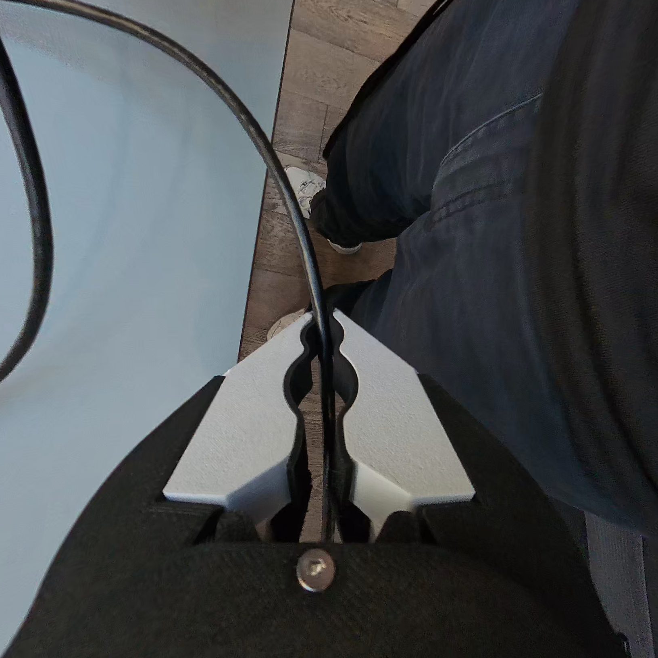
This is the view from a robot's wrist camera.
Prompt: What is the distance between pixel (x=196, y=212) and pixel (x=198, y=452), measured point to point? Report lengths in m.
Response: 0.166

Prompt: Depth check: which is nearer the camera, pixel (x=632, y=544) or pixel (x=91, y=376)?
Response: pixel (x=91, y=376)

Prompt: distance pixel (x=356, y=611) and pixel (x=487, y=42)
Report lengths in m.
Response: 0.267

Prompt: How far is pixel (x=356, y=611) from me, looking through this camera? Report lengths in m.
Response: 0.044

Prompt: closer one? pixel (x=558, y=148) / pixel (x=196, y=212)
Response: pixel (x=558, y=148)

Prompt: For pixel (x=198, y=452) and pixel (x=487, y=42), whose distance to the camera is larger?
Response: pixel (x=487, y=42)

Prompt: Estimate the true distance between pixel (x=632, y=544) and pixel (x=558, y=148). Report lengths in m.
Response: 0.586

